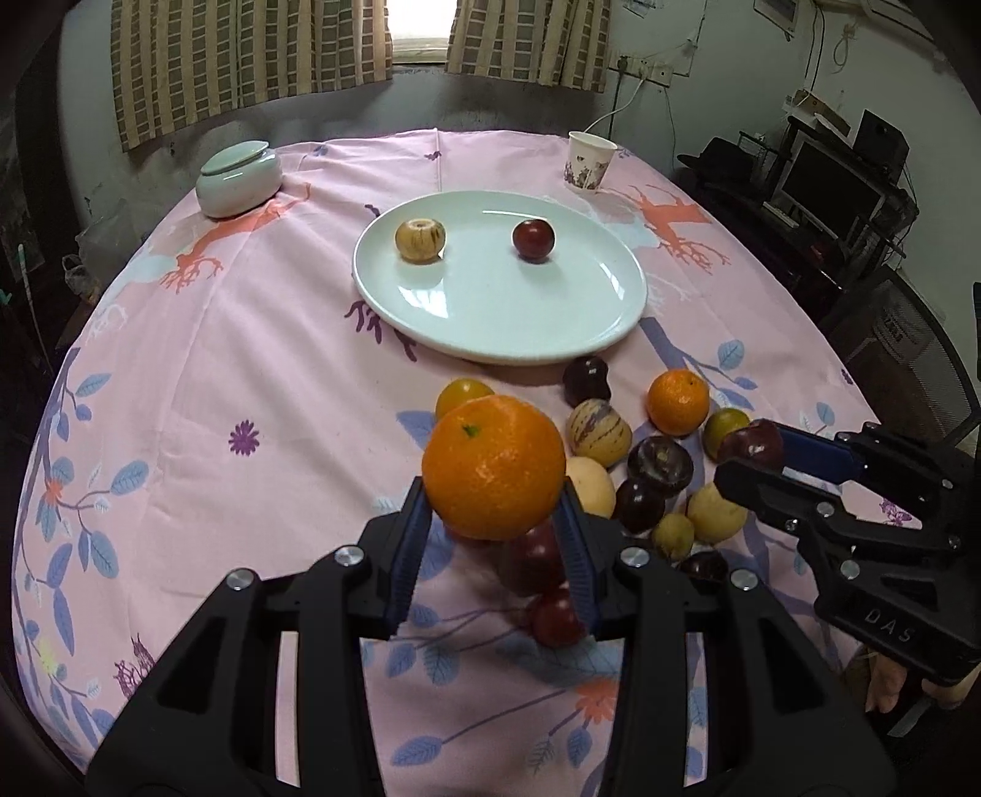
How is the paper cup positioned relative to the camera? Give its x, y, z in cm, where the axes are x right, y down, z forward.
[13.7, -32.0, 42.8]
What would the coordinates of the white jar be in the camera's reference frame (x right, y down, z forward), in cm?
[-33.0, -28.6, 36.5]
